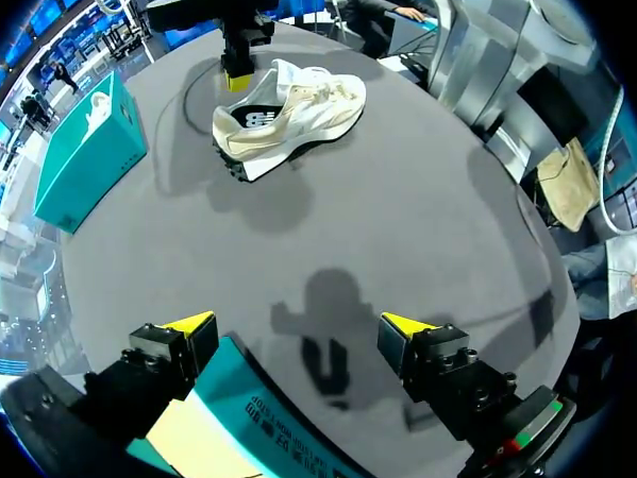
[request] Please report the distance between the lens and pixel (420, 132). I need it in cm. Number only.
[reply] 36.9
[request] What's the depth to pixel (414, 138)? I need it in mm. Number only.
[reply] 363
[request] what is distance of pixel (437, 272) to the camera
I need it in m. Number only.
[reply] 0.294
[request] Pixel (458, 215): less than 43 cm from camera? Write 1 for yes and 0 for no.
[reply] 1
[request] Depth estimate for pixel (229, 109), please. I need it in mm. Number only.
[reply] 259
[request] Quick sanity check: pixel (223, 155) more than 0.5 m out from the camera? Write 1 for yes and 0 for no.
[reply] 0
